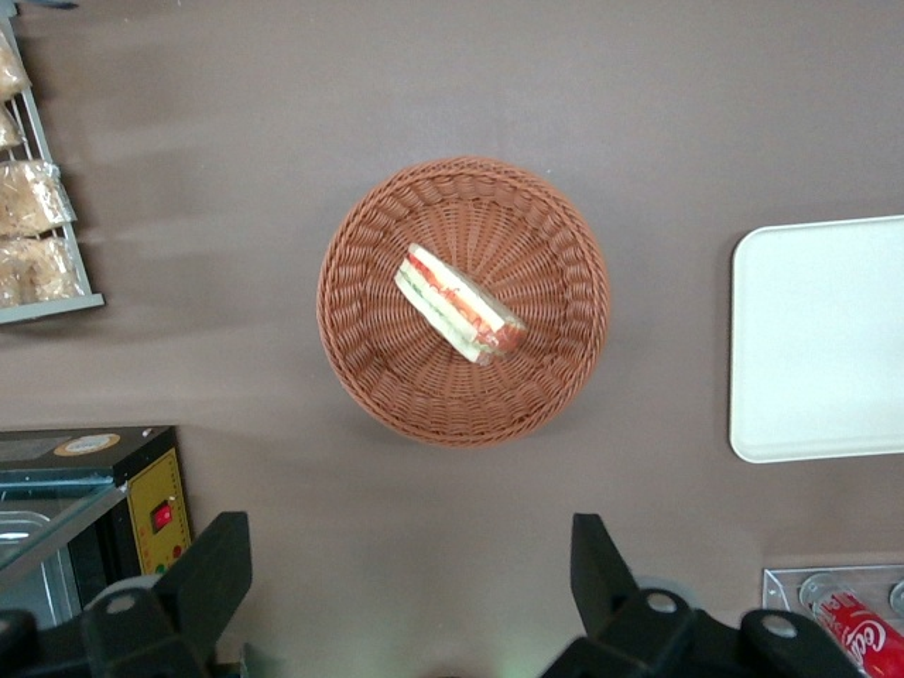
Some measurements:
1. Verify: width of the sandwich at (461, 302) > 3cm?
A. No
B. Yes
B.
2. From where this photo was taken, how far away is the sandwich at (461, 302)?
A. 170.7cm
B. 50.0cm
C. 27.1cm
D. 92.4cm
B.
